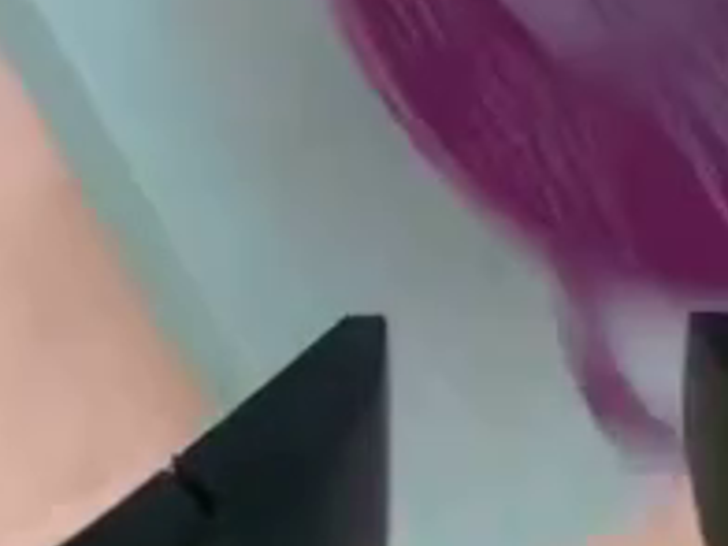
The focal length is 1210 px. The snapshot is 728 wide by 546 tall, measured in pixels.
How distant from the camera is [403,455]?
9.39 inches

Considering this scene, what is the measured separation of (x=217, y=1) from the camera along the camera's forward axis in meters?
0.224

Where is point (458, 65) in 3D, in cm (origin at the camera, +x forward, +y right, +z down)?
(16.7, 1.3, -2.9)

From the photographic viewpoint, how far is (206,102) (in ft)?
0.736

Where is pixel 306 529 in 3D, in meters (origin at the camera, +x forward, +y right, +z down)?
(0.071, -0.003, 0.014)

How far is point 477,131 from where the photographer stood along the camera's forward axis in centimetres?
16.7

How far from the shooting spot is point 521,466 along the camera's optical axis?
0.245 metres

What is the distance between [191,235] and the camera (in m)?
0.225

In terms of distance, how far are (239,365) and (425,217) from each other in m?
0.046

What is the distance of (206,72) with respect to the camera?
22.4cm

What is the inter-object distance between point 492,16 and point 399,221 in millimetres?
72

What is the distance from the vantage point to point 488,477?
9.59 inches

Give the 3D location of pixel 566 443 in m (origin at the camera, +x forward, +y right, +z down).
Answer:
(0.248, 0.041, 0.034)

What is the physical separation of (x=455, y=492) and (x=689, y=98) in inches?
3.89

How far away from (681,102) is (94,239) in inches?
9.02

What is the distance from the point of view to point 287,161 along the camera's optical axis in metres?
0.229

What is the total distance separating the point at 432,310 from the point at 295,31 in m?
0.060
